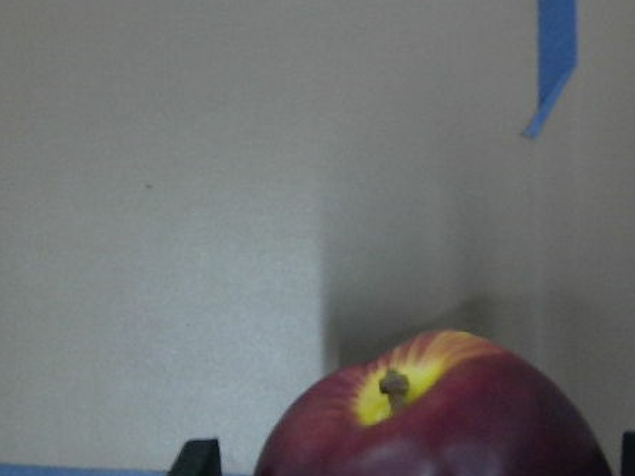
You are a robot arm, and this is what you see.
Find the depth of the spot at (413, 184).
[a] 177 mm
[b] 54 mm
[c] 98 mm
[a]
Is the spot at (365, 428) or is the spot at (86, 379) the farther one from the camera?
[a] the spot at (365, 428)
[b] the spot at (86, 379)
[b]
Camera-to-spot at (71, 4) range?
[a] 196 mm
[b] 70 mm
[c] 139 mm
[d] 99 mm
[a]
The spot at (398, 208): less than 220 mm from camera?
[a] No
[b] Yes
[b]
